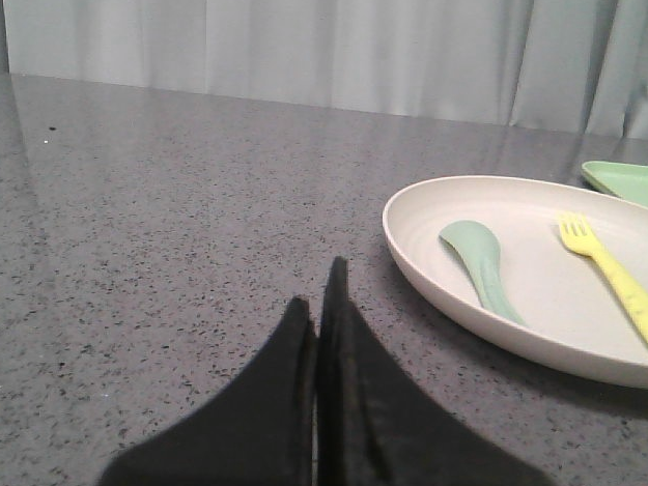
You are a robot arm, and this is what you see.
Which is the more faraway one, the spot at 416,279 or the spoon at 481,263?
spoon at 481,263
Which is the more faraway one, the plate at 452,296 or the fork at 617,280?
fork
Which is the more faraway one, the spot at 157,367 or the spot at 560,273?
spot at 560,273
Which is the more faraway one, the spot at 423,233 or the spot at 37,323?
spot at 423,233
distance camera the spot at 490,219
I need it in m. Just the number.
0.388
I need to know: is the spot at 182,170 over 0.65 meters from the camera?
No.
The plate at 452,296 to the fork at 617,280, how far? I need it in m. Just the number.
0.133
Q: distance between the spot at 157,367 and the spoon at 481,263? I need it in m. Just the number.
0.191
